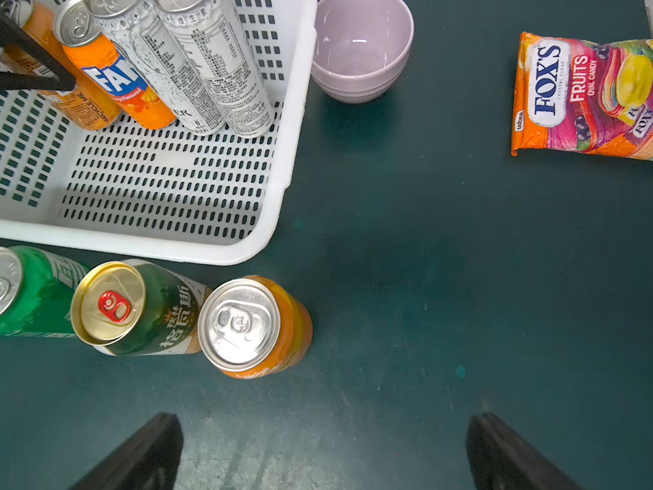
How far is the candy bag near (x=596, y=99) in front of your fingers, counting only the direction they point, in inches? Tell me briefly.
11.3 inches.

How far is the silver can near (x=203, y=25) in front of your fingers, counting only the direction they point, in inches? Tell me briefly.
8.7 inches.

How far is the orange can near (x=254, y=326) in front of your fingers, counting only the direction they point, in inches? Tell me briefly.
3.7 inches.

Does the silver can near (x=203, y=25) lie on the left-hand or right-hand side of the gripper? Tell me briefly.
My answer: left.

How far left or right should I steer the arm to line up with the orange can near (x=254, y=326), in inches? Reply in plain English.
1.7 inches to the left to line up with the orange can near (x=254, y=326).

Could you tell me how far to the left or right the candy bag near (x=596, y=99) is from the fingers, in inches? Tell me briefly.
11.3 inches to the right or so.

In the gripper frame, where vertically is the silver can near (x=203, y=25) compared with the gripper's line of pointing, in inches? Answer in a sentence.
You need 5.4 inches up.

